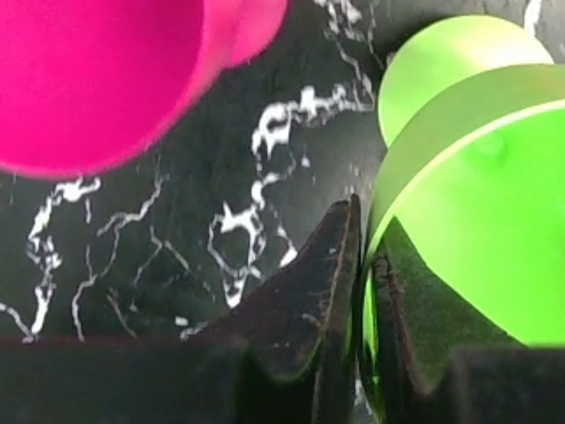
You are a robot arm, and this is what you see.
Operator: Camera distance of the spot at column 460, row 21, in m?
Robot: 0.29
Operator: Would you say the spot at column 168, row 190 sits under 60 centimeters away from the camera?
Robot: Yes
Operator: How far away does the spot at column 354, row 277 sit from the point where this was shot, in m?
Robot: 0.12
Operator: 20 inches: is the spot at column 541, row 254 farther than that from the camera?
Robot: No
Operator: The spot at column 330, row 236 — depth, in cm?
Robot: 12
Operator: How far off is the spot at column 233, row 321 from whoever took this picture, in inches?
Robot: 4
